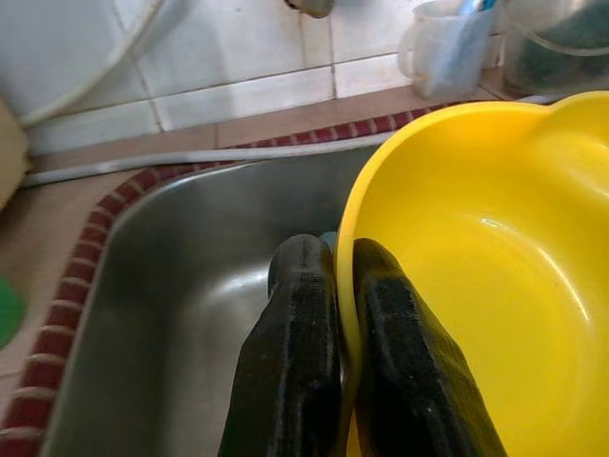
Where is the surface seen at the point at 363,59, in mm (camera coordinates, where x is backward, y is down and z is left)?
(-404, -181, -62)

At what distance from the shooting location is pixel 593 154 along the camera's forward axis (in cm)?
12.1

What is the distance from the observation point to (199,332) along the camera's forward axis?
1.249 ft

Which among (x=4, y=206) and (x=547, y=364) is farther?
(x=4, y=206)

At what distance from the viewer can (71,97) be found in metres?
0.36

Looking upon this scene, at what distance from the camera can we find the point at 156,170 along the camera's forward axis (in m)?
0.35

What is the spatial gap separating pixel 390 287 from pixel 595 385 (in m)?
0.11

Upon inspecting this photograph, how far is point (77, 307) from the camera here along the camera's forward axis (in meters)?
0.24

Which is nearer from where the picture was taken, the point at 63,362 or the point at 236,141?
the point at 63,362

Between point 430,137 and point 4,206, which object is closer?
point 430,137

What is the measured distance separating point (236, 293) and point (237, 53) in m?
0.24

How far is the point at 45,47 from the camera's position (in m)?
0.34

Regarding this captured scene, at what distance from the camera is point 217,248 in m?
0.39

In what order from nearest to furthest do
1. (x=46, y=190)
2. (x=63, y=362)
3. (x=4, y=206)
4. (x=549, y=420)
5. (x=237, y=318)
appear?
(x=549, y=420) → (x=63, y=362) → (x=4, y=206) → (x=46, y=190) → (x=237, y=318)

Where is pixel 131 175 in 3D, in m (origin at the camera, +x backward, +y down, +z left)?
(-0.345, -0.048, 0.157)

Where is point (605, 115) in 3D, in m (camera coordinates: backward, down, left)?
(-0.113, -0.034, -0.090)

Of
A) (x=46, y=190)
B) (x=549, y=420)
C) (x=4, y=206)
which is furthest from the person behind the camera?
(x=46, y=190)

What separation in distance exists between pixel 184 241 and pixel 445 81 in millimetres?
297

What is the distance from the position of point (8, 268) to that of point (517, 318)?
30.9cm

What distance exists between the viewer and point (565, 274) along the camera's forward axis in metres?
0.14

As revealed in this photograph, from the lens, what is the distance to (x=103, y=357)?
0.790ft

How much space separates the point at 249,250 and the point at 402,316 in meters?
0.35

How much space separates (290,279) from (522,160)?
9.5 cm
